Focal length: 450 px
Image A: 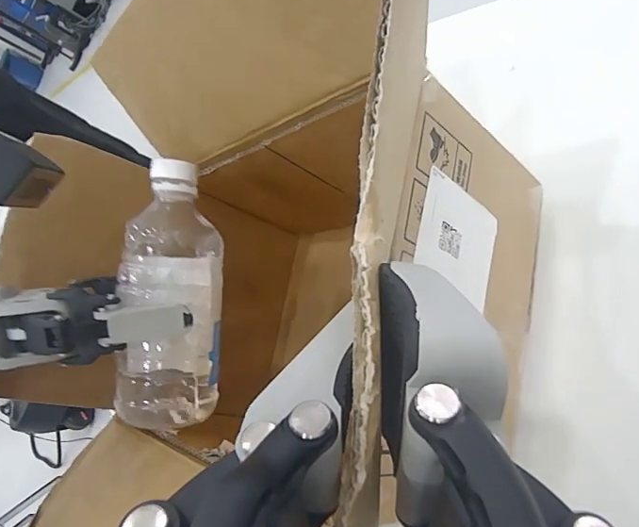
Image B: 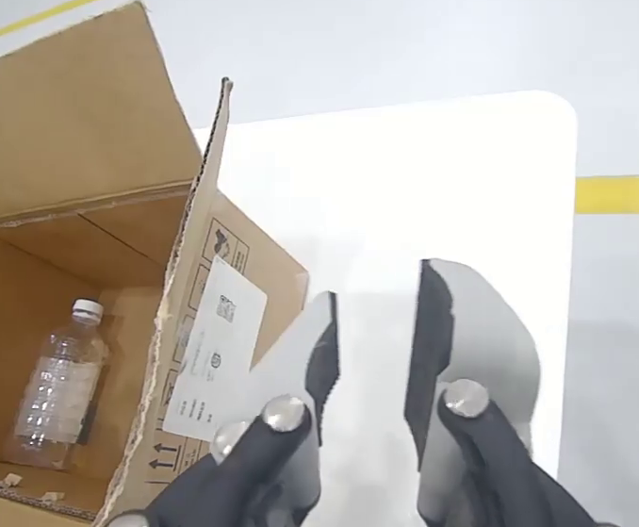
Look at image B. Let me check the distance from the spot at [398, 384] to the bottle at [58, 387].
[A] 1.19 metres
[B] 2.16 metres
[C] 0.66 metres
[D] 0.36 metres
D
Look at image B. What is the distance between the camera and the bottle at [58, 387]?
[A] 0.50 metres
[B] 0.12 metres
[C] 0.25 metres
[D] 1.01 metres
A
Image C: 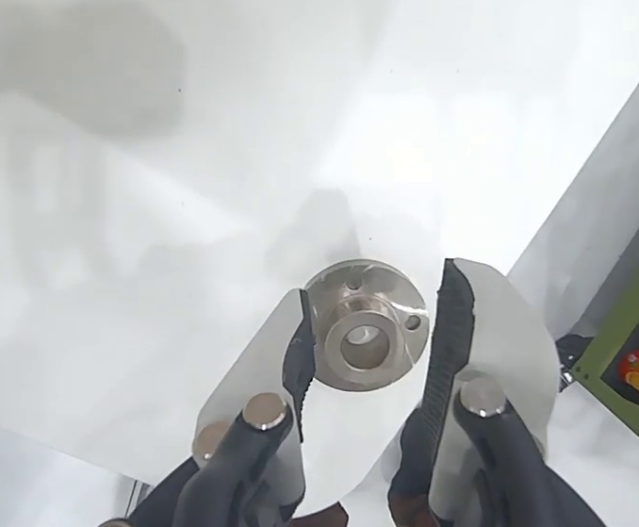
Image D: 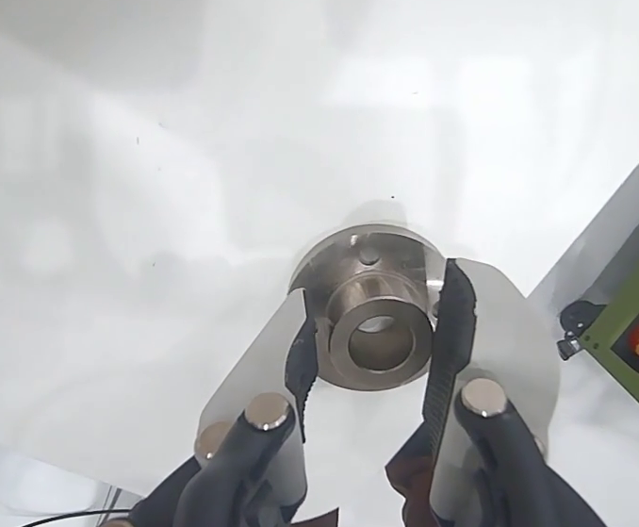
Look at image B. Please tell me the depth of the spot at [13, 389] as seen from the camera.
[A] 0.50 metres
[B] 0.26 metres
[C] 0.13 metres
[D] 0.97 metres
A
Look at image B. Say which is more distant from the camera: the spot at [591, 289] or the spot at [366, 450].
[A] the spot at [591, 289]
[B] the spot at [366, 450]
A
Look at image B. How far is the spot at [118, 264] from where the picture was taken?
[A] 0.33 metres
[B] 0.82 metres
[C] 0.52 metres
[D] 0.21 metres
C
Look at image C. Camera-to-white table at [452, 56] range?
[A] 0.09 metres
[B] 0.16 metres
B
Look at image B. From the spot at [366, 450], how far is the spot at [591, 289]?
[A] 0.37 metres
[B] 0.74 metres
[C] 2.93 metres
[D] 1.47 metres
B
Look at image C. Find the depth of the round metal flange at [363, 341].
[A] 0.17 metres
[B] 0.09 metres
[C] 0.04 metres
A
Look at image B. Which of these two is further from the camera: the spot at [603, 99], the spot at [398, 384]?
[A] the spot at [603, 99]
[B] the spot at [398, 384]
A
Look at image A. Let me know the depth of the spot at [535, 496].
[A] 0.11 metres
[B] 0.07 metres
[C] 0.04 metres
B
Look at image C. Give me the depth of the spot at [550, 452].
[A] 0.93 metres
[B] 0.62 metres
A
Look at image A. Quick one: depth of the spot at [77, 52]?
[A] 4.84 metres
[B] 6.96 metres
A
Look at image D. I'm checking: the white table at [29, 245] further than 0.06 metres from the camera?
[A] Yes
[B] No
A
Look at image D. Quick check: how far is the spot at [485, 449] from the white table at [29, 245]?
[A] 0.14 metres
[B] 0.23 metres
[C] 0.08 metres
A
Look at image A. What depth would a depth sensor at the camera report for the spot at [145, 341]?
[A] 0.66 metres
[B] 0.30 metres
B
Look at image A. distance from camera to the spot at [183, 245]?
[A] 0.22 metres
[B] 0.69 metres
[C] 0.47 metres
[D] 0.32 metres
D
